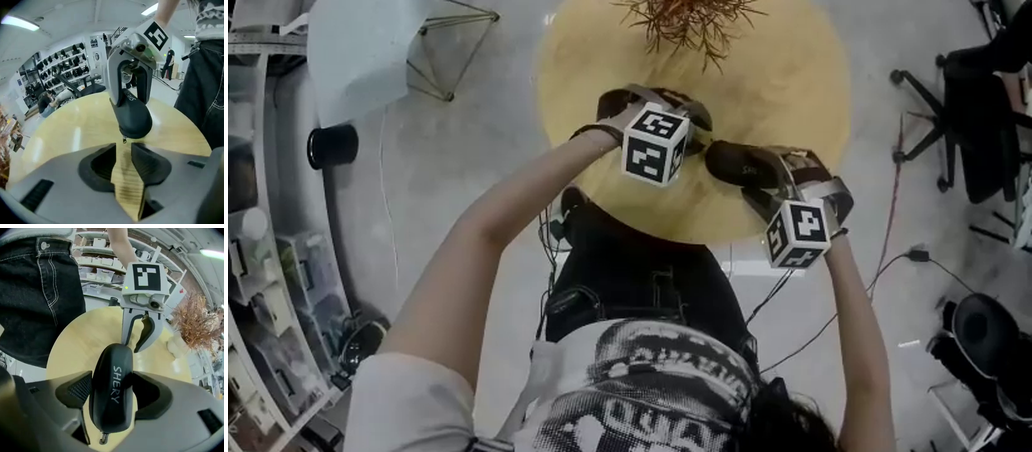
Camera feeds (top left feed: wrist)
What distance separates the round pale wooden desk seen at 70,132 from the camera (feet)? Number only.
0.6

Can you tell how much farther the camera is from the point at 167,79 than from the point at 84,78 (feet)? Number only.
3.4

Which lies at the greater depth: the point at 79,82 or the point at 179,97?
point at 79,82

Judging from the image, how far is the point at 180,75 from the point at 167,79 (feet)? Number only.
3.3

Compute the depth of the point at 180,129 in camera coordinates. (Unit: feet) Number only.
0.3

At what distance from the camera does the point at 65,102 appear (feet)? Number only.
6.4

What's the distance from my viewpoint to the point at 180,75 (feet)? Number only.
7.1

